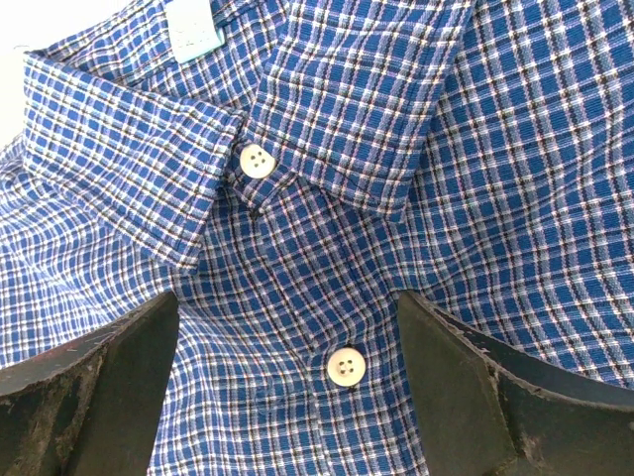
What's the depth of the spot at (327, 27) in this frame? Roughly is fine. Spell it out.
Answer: thirteen centimetres
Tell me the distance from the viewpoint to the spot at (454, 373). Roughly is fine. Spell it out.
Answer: ten centimetres
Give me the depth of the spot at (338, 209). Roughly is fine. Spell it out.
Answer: fourteen centimetres
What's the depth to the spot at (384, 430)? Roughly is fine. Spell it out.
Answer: fourteen centimetres
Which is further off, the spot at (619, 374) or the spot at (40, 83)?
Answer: the spot at (40, 83)
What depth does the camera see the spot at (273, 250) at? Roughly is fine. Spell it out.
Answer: fifteen centimetres
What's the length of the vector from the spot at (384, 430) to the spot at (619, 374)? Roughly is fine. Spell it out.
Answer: seven centimetres
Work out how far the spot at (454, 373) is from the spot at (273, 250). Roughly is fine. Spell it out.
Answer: seven centimetres
